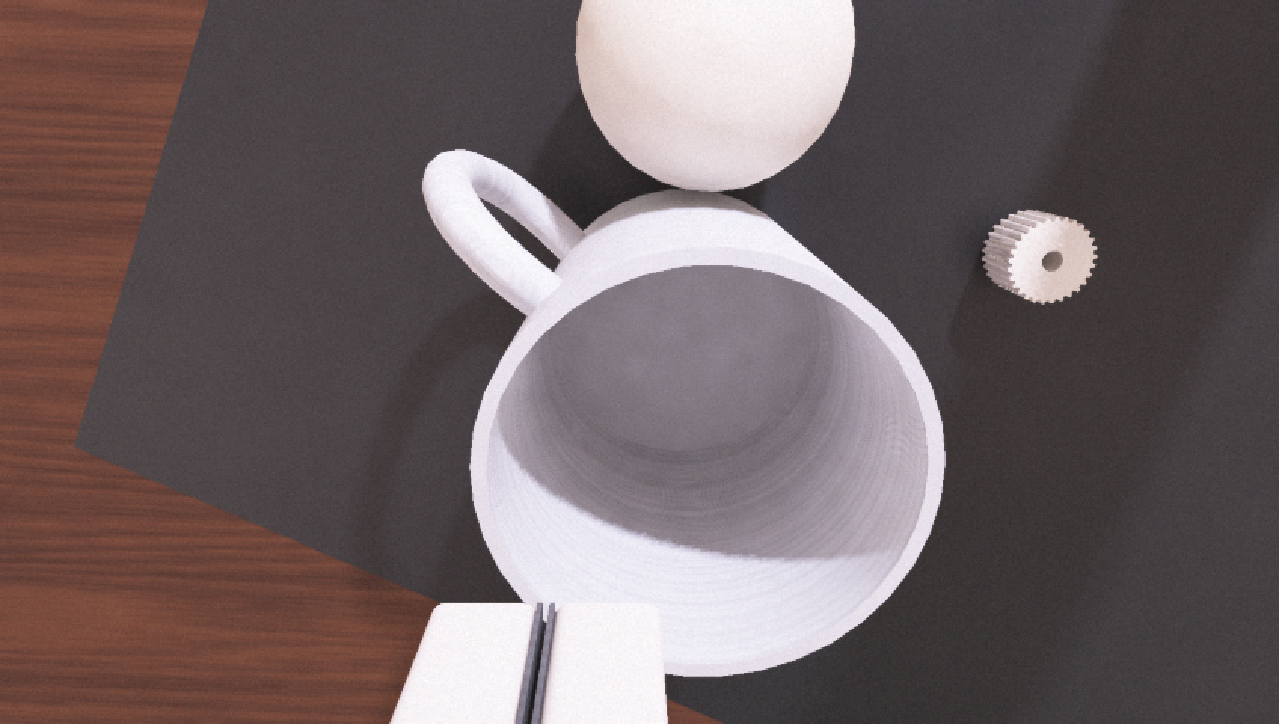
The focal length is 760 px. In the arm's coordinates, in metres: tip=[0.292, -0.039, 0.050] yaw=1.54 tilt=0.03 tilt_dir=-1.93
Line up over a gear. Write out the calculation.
Gear: pixel (1026, 249)
Spot straight below the gripper: (605, 353)
Error right in the picture ~ 0.120 m
Error up in the picture ~ 0.038 m
Picture right, in the arm's axes = (cos(yaw), sin(yaw)) = (cos(1.54), sin(1.54)) = (0.031, 1.000)
Picture up, in the arm's axes = (-sin(yaw), cos(yaw)) = (-1.000, 0.031)
Move = error right * picture right + error up * picture up = 0.120 * (0.031, 1.000) + 0.038 * (-1.000, 0.031) = (-0.034, 0.121) m
Target = tip + move = (0.292, -0.039) + (-0.034, 0.121) = (0.258, 0.082) m
Distance to move = sqrt((-0.034)**2 + 0.121**2) = 0.126 m
Lined up before moving (within 0.02 m)? 0.126 >= 0.02, so no
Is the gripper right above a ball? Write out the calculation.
Ball: pixel (714, 83)
Spot straight below the gripper: (605, 353)
Error right in the picture ~ 0.026 m
Error up in the picture ~ 0.079 m
Picture right, in the arm's axes = (cos(yaw), sin(yaw)) = (cos(1.54), sin(1.54)) = (0.031, 1.000)
Picture up, in the arm's axes = (-sin(yaw), cos(yaw)) = (-1.000, 0.031)
Move = error right * picture right + error up * picture up = 0.026 * (0.031, 1.000) + 0.079 * (-1.000, 0.031) = (-0.078, 0.028) m
Target = tip + move = (0.292, -0.039) + (-0.078, 0.028) = (0.214, -0.011) m
Distance to move = sqrt((-0.078)**2 + 0.028**2) = 0.083 m
Lined up (within 0.02 m)? 0.083 >= 0.02, so no
